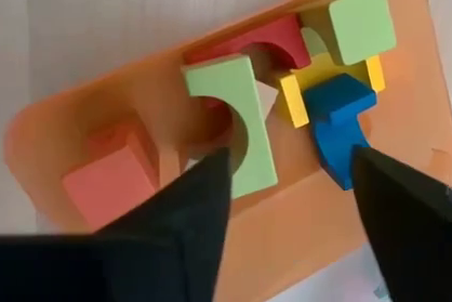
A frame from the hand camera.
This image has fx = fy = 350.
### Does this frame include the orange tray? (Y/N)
Y

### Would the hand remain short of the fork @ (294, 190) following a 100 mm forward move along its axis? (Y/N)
no fork in this image

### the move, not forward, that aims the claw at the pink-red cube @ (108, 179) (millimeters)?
71 to the left / 21 down

